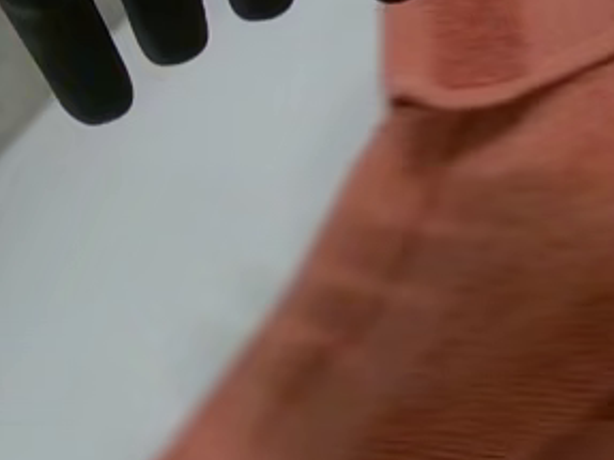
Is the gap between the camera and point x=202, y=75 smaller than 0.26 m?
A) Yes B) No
B
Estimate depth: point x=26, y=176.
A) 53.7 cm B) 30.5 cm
A
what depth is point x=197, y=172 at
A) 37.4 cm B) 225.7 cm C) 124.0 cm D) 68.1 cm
A
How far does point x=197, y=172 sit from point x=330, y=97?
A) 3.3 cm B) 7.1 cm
B
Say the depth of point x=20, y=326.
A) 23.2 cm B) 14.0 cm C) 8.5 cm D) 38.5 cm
D
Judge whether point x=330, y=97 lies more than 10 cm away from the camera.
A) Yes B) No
A
